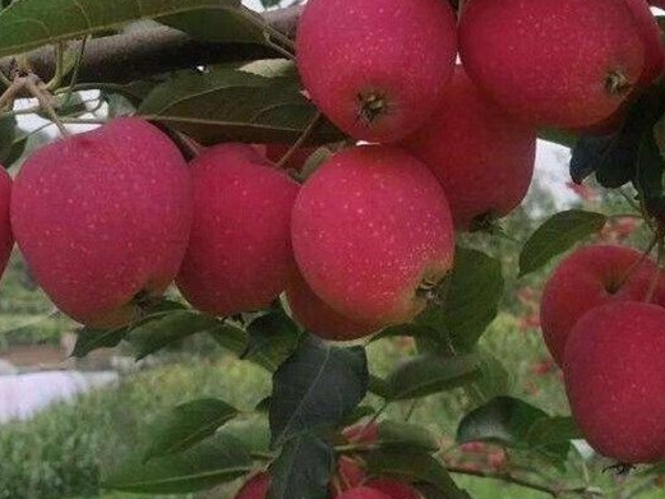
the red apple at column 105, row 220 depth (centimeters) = 49
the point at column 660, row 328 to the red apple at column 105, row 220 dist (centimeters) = 20
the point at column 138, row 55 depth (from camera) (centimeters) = 56
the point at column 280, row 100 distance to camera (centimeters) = 54
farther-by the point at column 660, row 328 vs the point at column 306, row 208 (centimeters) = 8
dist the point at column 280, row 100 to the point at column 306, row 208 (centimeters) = 5
